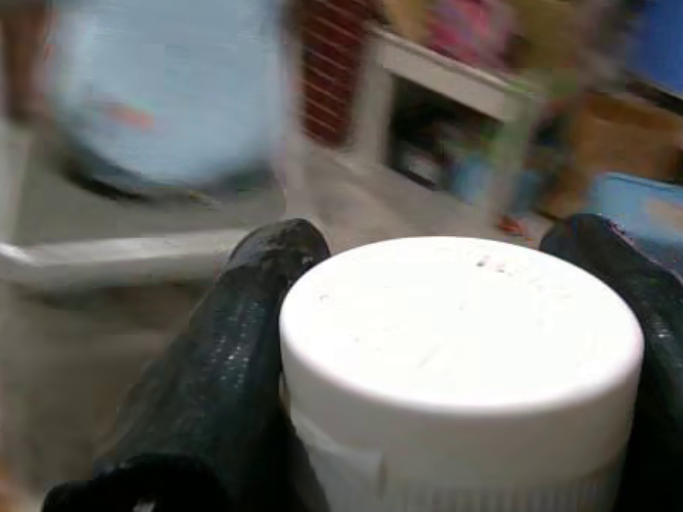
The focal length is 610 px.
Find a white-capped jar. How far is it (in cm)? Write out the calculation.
Position in the image: (462, 371)
Opposite edges: (288, 407), (632, 407)
Apparent span = 632 - 288 = 344 px
True span ≈ 3.3 cm
Depth = focal length · true span / apparent span = 610 · 3.3 / 344 = 5.9 cm
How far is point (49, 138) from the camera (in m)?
0.887
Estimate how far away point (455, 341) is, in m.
0.060
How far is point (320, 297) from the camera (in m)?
0.067
